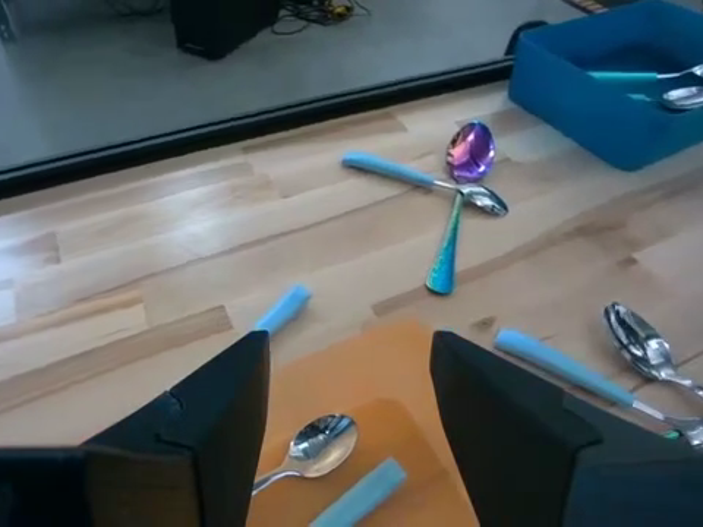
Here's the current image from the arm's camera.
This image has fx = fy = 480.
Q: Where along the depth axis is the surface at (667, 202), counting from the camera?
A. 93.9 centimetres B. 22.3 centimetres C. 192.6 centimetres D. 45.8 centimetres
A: D
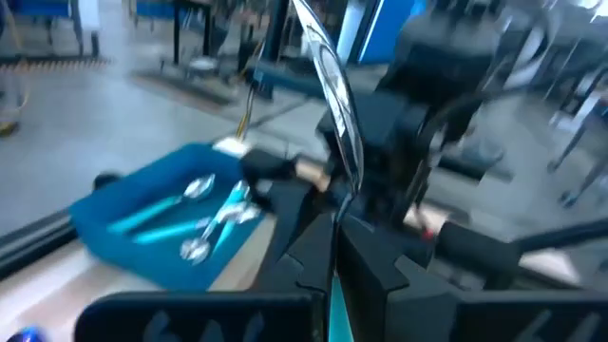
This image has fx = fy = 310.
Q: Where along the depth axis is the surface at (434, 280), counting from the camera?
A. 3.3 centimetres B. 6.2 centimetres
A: B
